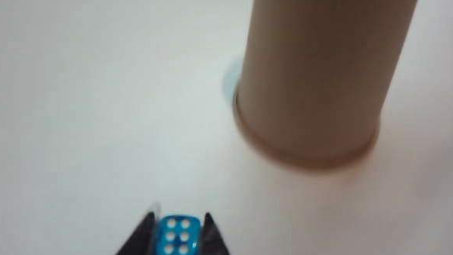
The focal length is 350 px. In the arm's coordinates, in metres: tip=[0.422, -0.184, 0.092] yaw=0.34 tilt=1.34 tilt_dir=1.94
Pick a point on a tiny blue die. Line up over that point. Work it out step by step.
Tiny blue die: pixel (176, 237)
Spot straight below the gripper: (179, 229)
Offset right in the picture ≈ -0.001 m
Offset up in the picture ≈ -0.002 m
Picture right, in the arm's axes = (cos(yaw), sin(yaw)) = (cos(0.34), sin(0.34)) = (0.943, 0.333)
Picture up, in the arm's axes = (-sin(yaw), cos(yaw)) = (-0.333, 0.943)
Move = offset right × picture right + offset up × picture up = -0.001 × (0.943, 0.333) + (-0.002) × (-0.333, 0.943) = (0.000, -0.002) m
Goal = tip + move = (0.422, -0.184) + (0.000, -0.002) = (0.422, -0.186) m
Length of the move = √(0.000² + (-0.002)²) = 0.002 m
Already lined up (within 0.02 m)? 0.002 < 0.02, so yes
